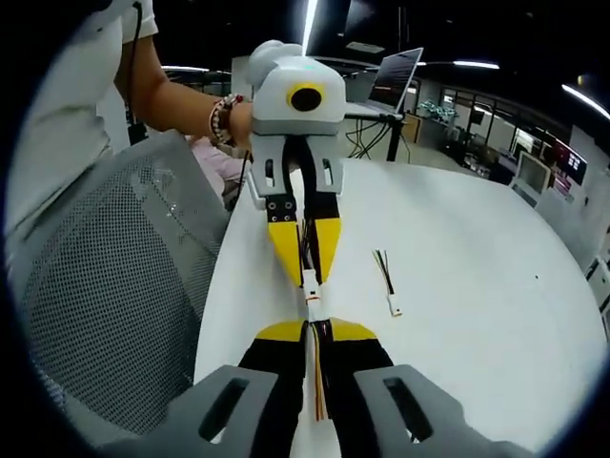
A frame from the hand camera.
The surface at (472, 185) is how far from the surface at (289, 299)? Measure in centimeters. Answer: 71 centimeters
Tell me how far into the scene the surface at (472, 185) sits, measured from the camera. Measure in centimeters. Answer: Maybe 53 centimeters.
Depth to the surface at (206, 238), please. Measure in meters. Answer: It's 0.25 meters away.
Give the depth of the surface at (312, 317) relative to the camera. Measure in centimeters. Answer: About 13 centimeters.
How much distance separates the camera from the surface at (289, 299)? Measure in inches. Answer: Around 8 inches.
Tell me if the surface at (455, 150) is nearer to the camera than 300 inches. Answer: yep
